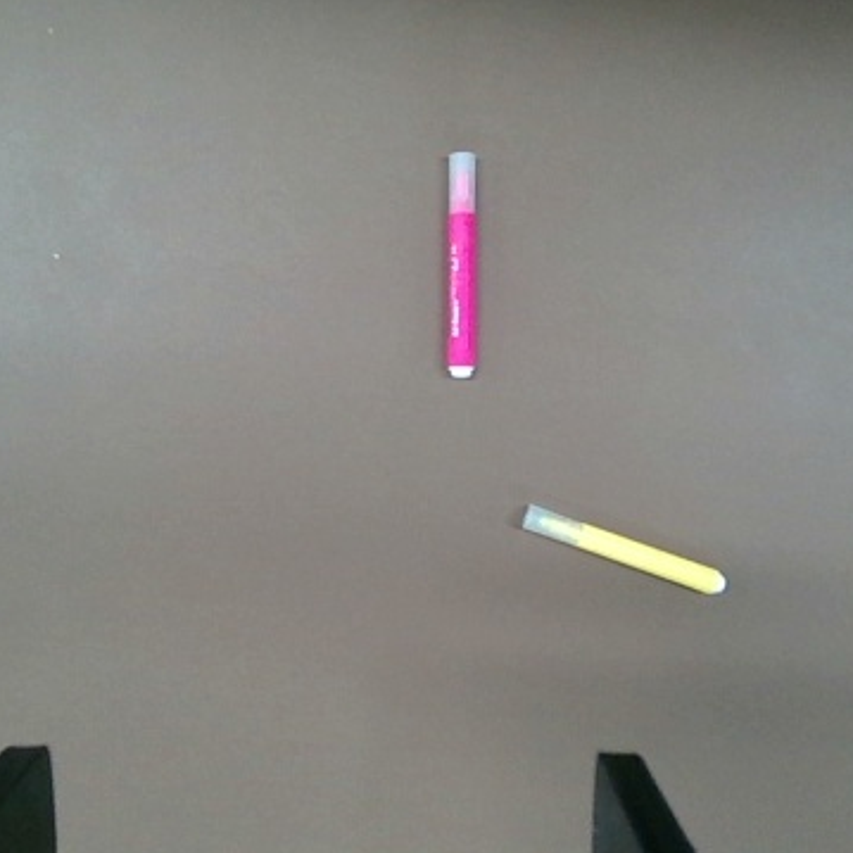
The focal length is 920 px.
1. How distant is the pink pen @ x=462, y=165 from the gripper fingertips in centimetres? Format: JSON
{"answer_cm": 44.4}
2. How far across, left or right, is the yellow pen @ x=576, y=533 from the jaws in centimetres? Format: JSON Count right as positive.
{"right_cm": 12.5}
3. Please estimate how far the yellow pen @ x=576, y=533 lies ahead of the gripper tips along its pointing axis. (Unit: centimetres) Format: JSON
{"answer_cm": 39.8}
